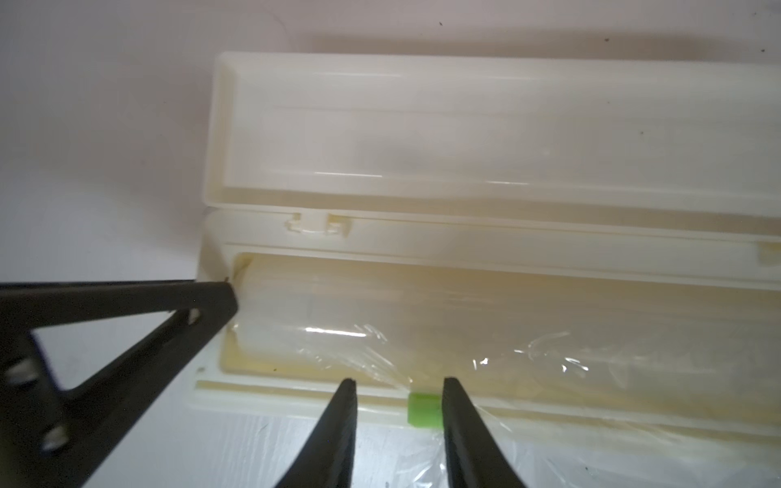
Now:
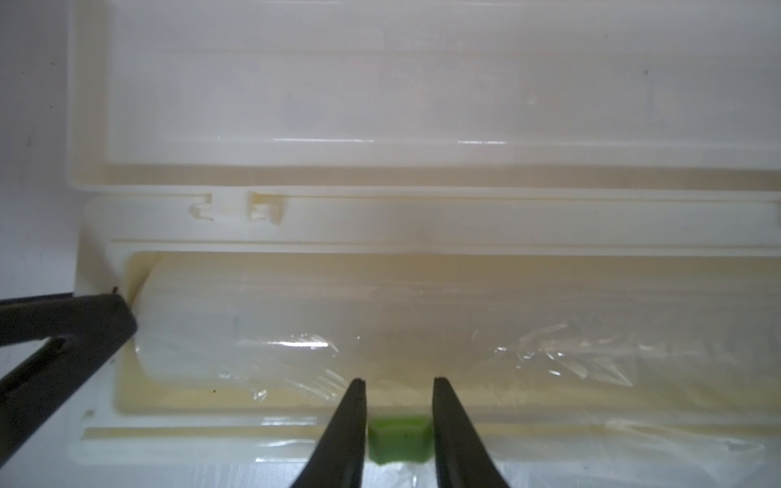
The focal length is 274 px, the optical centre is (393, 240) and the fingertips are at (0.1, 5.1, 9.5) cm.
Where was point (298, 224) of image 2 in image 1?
[360, 238]
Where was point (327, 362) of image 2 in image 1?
[376, 347]
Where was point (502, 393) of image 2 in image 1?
[514, 385]
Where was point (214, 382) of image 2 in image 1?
[291, 355]
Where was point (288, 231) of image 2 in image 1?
[352, 243]
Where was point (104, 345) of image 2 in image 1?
[219, 319]
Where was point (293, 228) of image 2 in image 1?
[356, 241]
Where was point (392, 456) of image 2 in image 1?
[426, 422]
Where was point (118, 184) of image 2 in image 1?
[232, 203]
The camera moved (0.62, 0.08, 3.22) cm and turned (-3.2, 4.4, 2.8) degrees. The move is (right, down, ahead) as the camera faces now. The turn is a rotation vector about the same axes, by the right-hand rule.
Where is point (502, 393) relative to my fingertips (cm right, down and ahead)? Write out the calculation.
In image 1: (514, 385)
Lens distortion: small
Without the rotation = (514, 385) rotated by (3.2, -4.4, -2.8) degrees = (493, 357)
Parallax in y = 357 - 393 = -36 px
Pixels from centre = 357 - 240 = 117 px
Depth = (focal length * move down - pixels from centre * move ahead) / parallax = (274 * 0.08 - 117 * 3.22) / (-36) = (21.92 - 376.74) / (-36) = -354.82 / (-36) = 9.9 cm
Right of the camera: about 3.9 cm
Down from the camera: about 5.1 cm
Offset = (right, down, depth) - fingertips = (3.9, 5.1, 9.9) - (0.1, 5.1, 9.5) = (3.8, 0.0, 0.4) cm
If I closed now, would that point be between the fingertips? maybe
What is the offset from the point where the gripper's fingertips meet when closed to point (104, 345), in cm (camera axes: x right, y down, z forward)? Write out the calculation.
In image 1: (219, 319)
Lens distortion: small
Without the rotation = (219, 319) rotated by (3.2, -4.4, -2.8) degrees = (195, 316)
Parallax in x = 195 - 104 = 91 px
Pixels from centre = 195 - 393 = -198 px
Depth = (focal length * move right - pixels from centre * move ahead) / parallax = (274 * 0.62 - (-198) * 3.22) / 91 = (169.88 - (-637.56)) / 91 = 807.44 / 91 = 8.9 cm
Right of the camera: about -9.4 cm
Down from the camera: about 3.2 cm
Offset = (right, down, depth) - fingertips = (-9.4, 3.2, 8.9) - (0.1, 5.1, 9.5) = (-9.5, -1.9, -0.6) cm
If I closed now, would that point be between the fingertips? no
